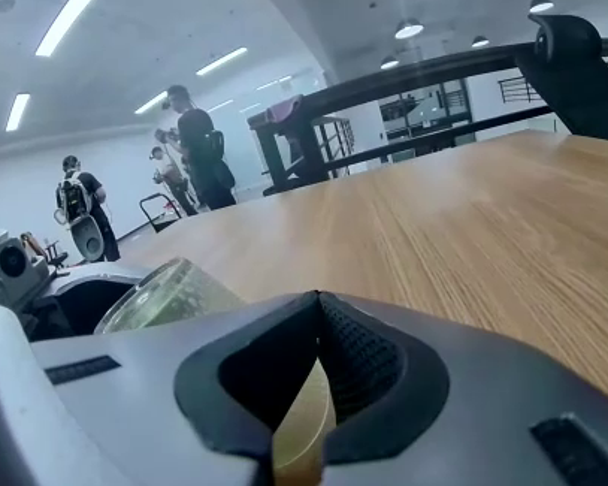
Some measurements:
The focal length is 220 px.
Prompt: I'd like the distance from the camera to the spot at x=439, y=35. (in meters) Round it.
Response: 3.21

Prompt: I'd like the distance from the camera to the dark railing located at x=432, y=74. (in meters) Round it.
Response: 0.48

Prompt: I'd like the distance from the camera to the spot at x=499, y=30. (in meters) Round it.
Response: 2.45

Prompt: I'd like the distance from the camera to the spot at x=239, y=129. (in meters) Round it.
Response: 4.62

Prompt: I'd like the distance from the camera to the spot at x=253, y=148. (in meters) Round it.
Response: 4.79

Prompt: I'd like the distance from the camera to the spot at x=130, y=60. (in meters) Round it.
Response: 2.58

